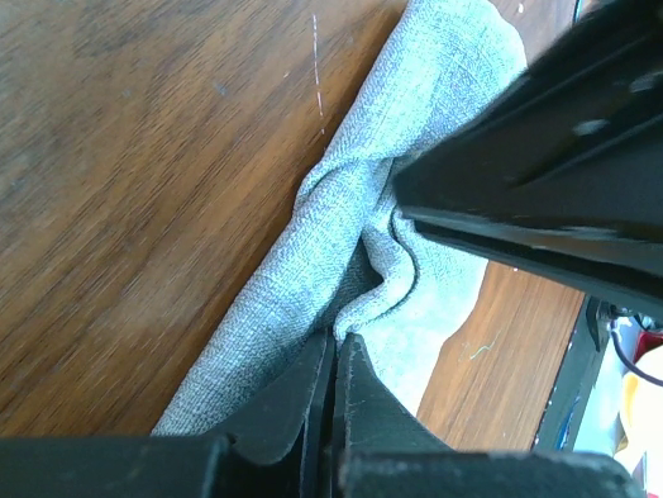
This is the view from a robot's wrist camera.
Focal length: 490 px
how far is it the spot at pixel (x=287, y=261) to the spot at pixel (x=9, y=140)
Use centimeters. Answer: Approx. 6.3 cm
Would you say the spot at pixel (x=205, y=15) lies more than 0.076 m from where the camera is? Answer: Yes
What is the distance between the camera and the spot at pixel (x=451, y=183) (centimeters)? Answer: Approx. 12.0 cm
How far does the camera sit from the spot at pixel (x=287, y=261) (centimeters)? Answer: Approx. 12.7 cm
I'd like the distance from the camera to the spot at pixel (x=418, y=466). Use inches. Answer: Approx. 1.3 in
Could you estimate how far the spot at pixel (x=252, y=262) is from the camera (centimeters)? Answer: Approx. 13.2 cm
